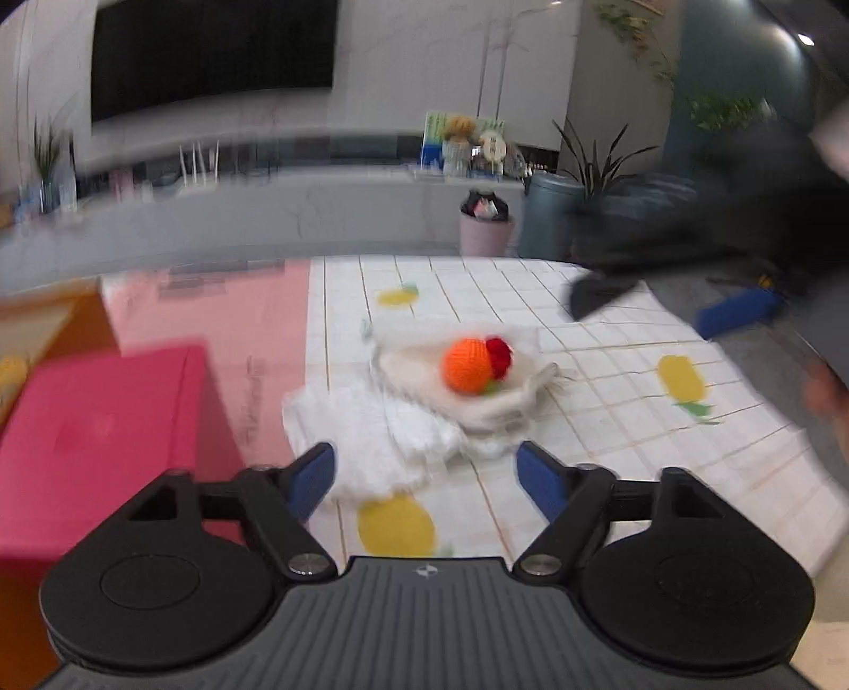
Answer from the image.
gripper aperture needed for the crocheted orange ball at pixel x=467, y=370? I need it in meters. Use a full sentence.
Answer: Edge to edge, the crocheted orange ball at pixel x=467, y=370 spans 0.038 m.
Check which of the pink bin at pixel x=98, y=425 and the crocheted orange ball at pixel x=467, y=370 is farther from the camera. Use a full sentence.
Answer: From the camera's viewpoint, the farther of the pink bin at pixel x=98, y=425 and the crocheted orange ball at pixel x=467, y=370 is the crocheted orange ball.
